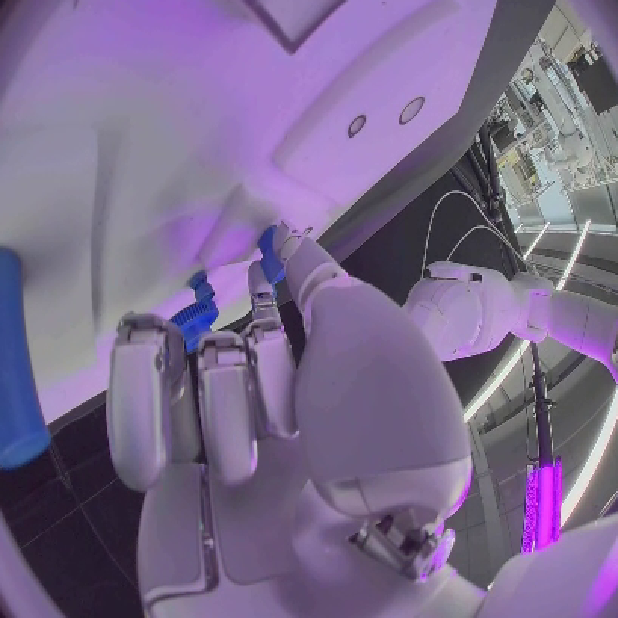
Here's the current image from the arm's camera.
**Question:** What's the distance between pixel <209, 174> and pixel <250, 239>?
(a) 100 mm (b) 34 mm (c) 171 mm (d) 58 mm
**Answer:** (d)

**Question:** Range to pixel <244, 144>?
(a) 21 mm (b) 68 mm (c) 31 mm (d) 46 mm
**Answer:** (b)

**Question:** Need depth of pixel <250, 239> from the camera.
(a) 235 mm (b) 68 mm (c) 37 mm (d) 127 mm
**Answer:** (d)

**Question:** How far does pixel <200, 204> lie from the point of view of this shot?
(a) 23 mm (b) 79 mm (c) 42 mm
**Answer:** (b)

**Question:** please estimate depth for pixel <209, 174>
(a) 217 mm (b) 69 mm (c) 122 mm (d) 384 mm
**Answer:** (b)

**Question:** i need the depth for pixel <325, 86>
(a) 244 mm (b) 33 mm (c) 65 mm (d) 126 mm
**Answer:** (c)

